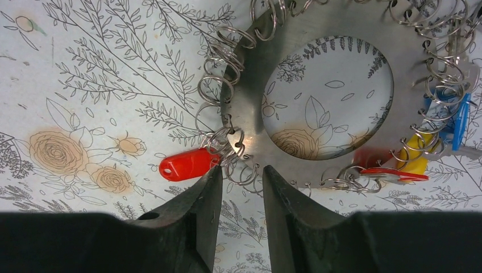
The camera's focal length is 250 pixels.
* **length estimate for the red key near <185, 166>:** 4.7 cm
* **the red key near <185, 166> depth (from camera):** 18.5 cm
